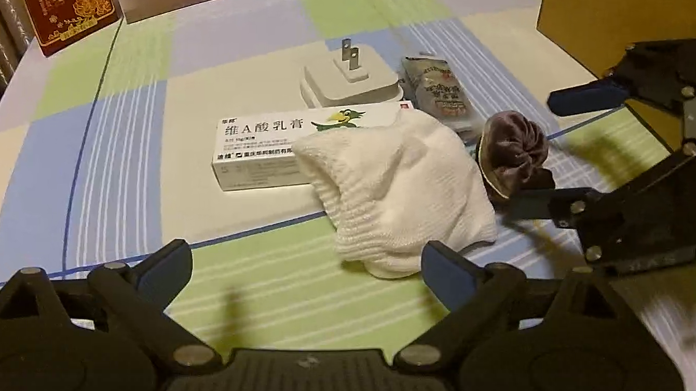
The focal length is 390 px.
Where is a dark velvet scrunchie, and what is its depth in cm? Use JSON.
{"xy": [514, 149], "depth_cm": 19.3}
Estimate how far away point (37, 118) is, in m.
0.304
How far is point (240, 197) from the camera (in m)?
0.233
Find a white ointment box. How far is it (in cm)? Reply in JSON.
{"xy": [276, 149], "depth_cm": 22.1}
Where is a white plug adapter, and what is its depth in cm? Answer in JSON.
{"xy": [351, 79], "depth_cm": 25.4}
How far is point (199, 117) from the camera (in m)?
0.285
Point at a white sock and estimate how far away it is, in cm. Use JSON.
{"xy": [395, 190], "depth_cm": 17.3}
